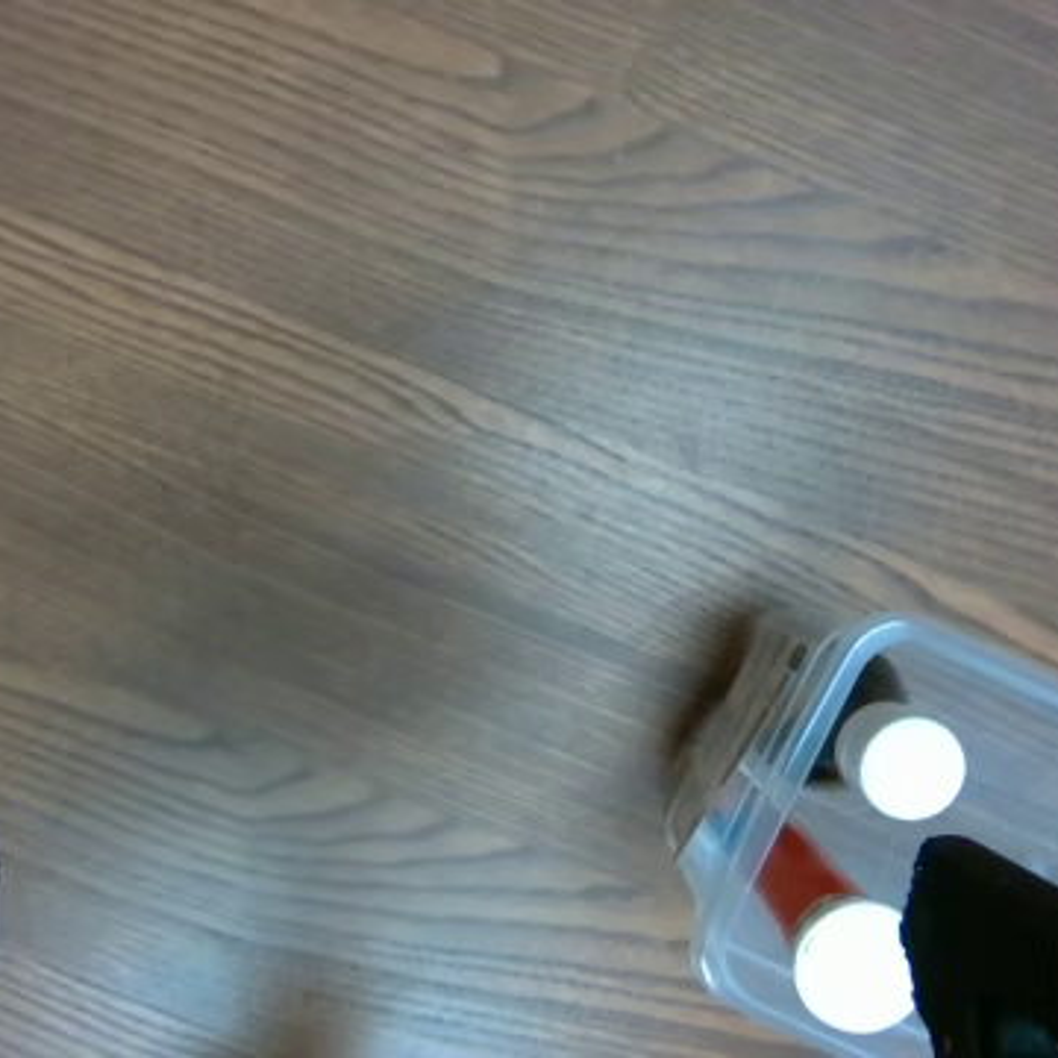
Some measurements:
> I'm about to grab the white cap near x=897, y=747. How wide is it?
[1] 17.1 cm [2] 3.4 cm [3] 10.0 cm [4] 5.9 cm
2
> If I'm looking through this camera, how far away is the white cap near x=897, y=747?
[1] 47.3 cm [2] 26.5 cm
2
